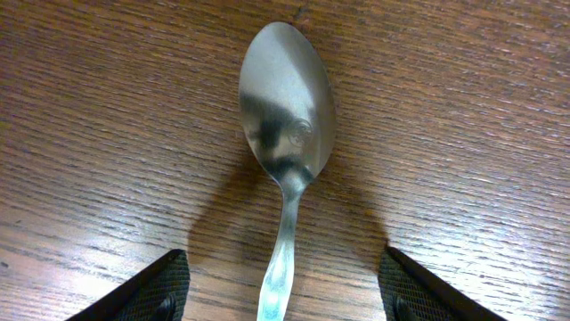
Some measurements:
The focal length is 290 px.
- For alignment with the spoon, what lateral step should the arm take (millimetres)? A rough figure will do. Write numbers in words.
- Right by one millimetre.
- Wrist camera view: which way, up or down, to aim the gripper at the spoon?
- Up.
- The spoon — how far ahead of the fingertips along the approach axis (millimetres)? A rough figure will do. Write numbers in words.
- Nine millimetres.
